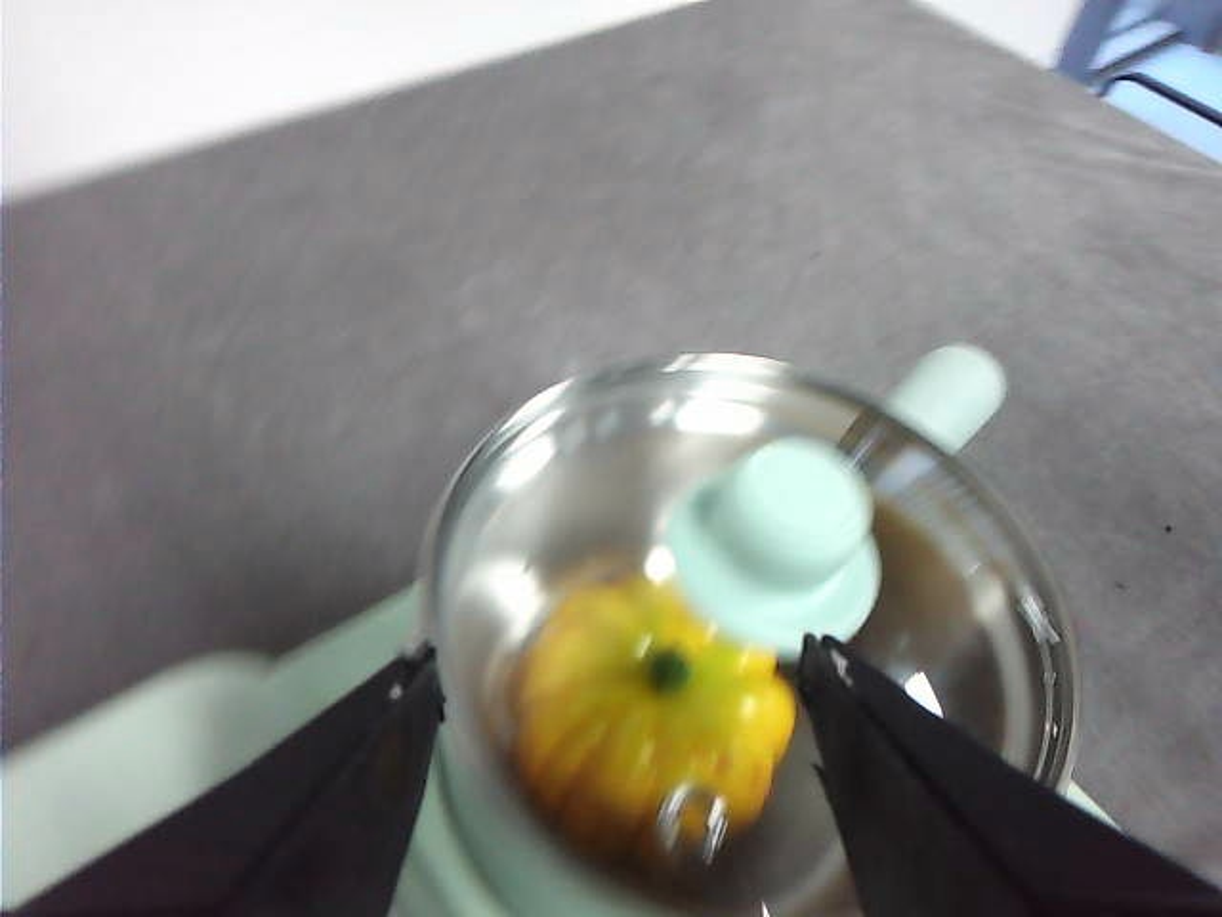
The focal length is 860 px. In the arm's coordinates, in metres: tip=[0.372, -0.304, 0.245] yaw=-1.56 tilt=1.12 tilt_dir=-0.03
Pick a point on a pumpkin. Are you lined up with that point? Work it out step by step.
Pumpkin: pixel (650, 717)
Where the gripper would land, going straight down: (595, 862)
Offset right in the picture ≈ 0.014 m
Offset up in the picture ≈ 0.040 m
Picture right, in the arm's axes = (cos(yaw), sin(yaw)) = (cos(-1.56), sin(-1.56)) = (0.011, -1.000)
Picture up, in the arm's axes = (-sin(yaw), cos(yaw)) = (1.000, 0.011)
Move = offset right × picture right + offset up × picture up = 0.014 × (0.011, -1.000) + 0.040 × (1.000, 0.011) = (0.040, -0.014) m
New position = tip + move = (0.372, -0.304) + (0.040, -0.014) = (0.412, -0.318) m
Length of the move = √(0.040² + (-0.014)²) = 0.042 m
Lined up (within 0.02 m)? 0.042 ≥ 0.02, so no
